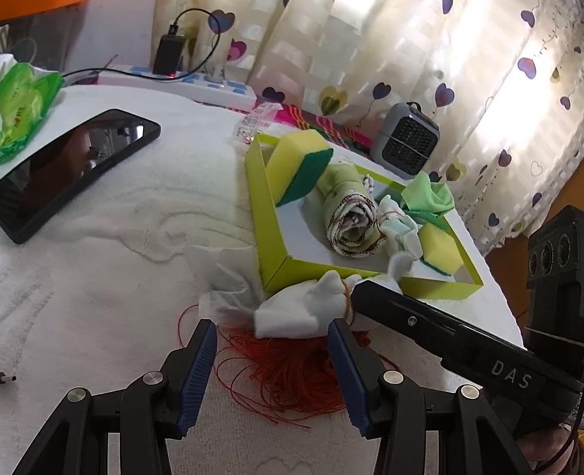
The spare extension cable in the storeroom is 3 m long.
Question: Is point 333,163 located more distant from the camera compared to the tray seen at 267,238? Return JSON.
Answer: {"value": true}

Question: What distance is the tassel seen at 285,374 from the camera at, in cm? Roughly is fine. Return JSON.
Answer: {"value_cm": 13}

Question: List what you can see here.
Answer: I can see a black phone, a yellow-green tray with soft items in it, red strands, white material, a black plug with a cable, a grey mesh-covered object, a heart-patterned curtain and a black gripper.

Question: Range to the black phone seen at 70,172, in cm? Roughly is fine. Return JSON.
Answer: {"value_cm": 14}

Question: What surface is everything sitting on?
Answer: Everything is on a white tabletop.

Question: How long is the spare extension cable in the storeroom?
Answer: The spare extension cable is 3 m long.

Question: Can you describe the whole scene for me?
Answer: A black gripper reaches over a white table towards a bundle of red strands and some white material. Behind it is a yellow-green tray holding several soft-looking green, yellow and white items. A black phone lies to the left, and a curtain with a heart pattern hangs at the back.

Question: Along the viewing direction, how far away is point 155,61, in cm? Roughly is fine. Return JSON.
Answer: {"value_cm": 30}

